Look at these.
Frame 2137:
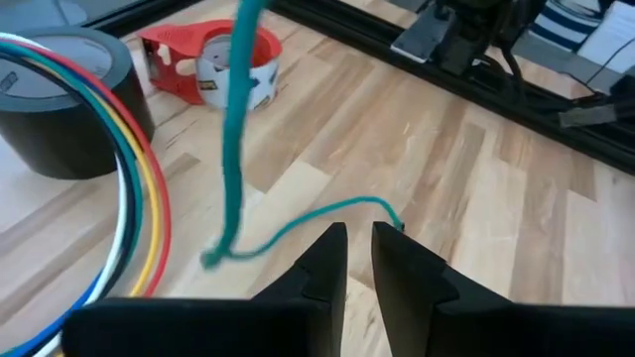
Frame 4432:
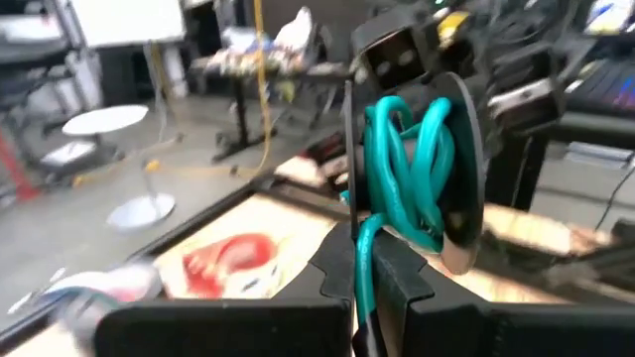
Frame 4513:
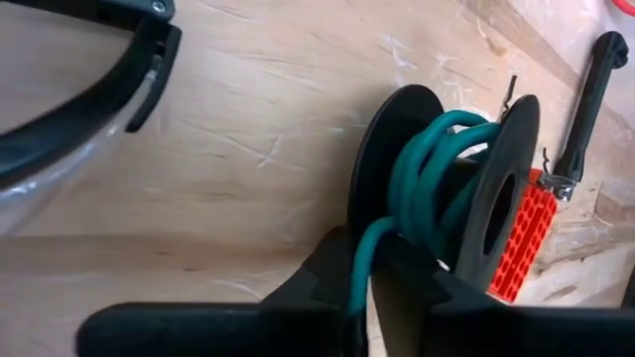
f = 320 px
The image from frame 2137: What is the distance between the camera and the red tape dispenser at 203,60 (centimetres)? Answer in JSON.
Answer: {"answer_cm": 29.6}
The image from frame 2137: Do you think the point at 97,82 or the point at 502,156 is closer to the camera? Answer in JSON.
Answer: {"answer": "point at 97,82"}
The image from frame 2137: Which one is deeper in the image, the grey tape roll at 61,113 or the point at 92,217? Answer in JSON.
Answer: {"answer": "point at 92,217"}
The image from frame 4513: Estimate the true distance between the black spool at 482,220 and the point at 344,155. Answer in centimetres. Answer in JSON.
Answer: {"answer_cm": 4.7}
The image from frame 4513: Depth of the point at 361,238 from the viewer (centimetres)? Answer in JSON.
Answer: {"answer_cm": 9.4}
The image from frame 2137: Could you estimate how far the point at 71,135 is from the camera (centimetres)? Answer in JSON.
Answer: {"answer_cm": 22.8}
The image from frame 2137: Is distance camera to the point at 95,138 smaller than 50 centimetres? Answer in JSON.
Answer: {"answer": true}
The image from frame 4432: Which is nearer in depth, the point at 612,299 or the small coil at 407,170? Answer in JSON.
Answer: {"answer": "small coil at 407,170"}
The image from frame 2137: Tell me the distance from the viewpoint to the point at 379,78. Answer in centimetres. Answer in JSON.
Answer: {"answer_cm": 41.7}
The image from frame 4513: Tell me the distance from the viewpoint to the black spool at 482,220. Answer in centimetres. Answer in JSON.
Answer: {"answer_cm": 9.9}
